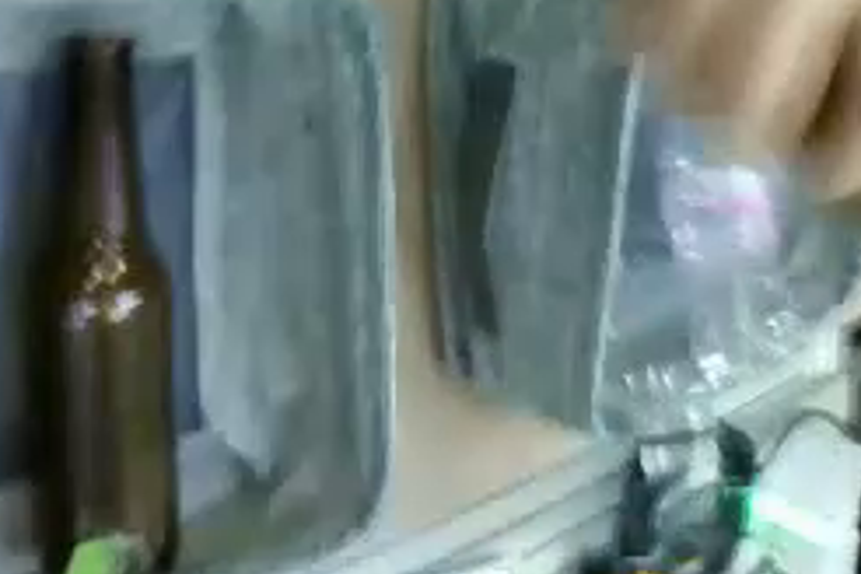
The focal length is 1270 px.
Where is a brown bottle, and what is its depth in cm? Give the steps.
Location: (113, 446)
Edge pixels: (50, 309), (169, 309)
Size in pixels = 169 - 50 = 119 px
True size ~ 4.2 cm
Depth = focal length * true size / size in pixels = 1270 * 4.2 / 119 = 44.8 cm
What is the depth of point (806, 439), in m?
1.124
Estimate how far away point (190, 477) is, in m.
0.505
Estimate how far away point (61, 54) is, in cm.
43.9
